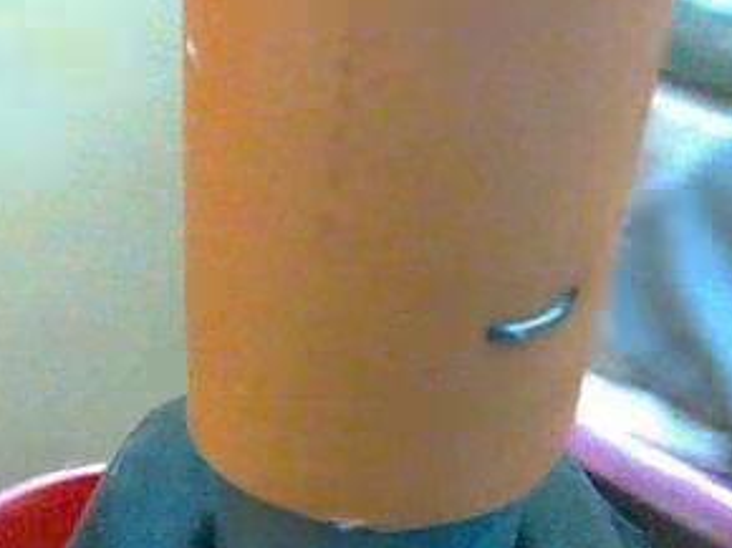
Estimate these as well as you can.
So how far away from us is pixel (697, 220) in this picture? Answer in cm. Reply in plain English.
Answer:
The z-distance from the camera to pixel (697, 220) is 66.6 centimetres.
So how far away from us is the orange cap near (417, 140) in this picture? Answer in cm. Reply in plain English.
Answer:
The z-distance from the camera to the orange cap near (417, 140) is 5.4 centimetres.
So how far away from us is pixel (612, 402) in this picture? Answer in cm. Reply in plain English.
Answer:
The z-distance from the camera to pixel (612, 402) is 72.4 centimetres.
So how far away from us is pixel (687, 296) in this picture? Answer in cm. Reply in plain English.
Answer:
The z-distance from the camera to pixel (687, 296) is 67.7 centimetres.
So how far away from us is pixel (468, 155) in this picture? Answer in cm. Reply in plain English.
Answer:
The z-distance from the camera to pixel (468, 155) is 5.4 centimetres.
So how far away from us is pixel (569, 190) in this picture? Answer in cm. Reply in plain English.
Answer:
The z-distance from the camera to pixel (569, 190) is 5.7 centimetres.
